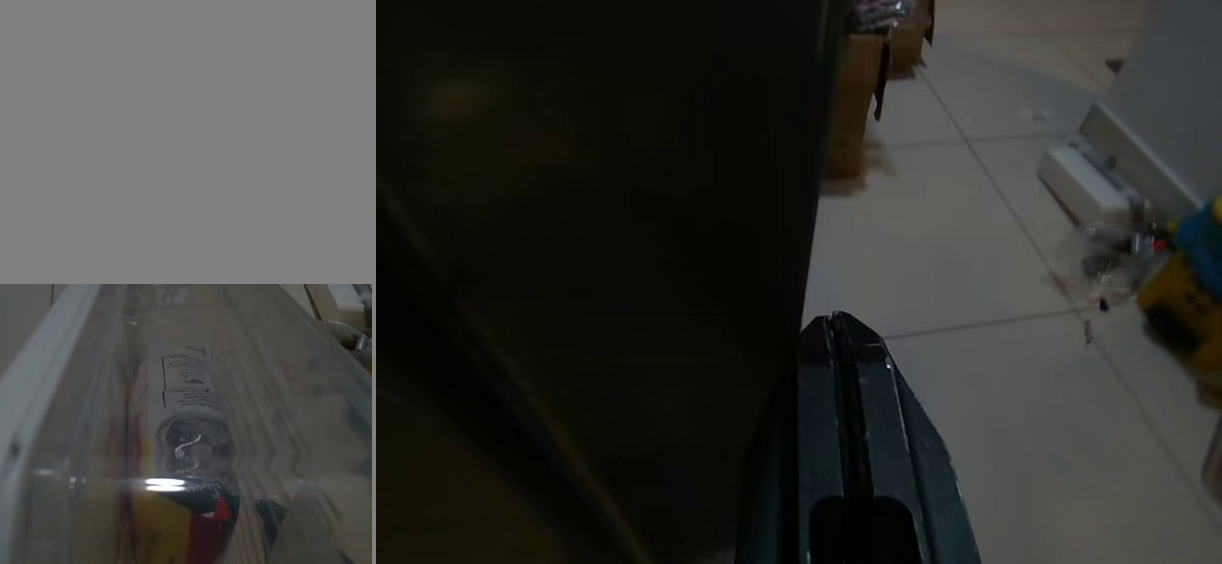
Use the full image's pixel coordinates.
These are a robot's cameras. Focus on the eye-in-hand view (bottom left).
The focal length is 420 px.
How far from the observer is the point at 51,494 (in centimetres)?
10.6

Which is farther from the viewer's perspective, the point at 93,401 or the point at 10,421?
the point at 93,401

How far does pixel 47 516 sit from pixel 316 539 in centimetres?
6.7

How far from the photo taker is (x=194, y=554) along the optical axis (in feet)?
0.358

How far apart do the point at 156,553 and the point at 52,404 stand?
0.063 m

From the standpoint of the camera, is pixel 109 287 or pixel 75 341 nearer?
pixel 75 341

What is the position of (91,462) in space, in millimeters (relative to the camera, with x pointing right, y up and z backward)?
(-26, -11, -114)

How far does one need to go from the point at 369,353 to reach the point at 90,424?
3.320ft

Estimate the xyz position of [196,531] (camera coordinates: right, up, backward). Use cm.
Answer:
(0.2, -2.5, -9.5)

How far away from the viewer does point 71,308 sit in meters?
0.130

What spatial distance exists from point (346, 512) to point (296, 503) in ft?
0.045

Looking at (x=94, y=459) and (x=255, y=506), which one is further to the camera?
(x=94, y=459)

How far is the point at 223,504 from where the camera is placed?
0.091m

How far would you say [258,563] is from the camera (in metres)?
0.096

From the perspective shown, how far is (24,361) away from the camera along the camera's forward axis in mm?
96

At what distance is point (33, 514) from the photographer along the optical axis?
103mm

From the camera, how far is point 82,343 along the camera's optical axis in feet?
0.366

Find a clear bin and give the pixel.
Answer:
(161, 504)
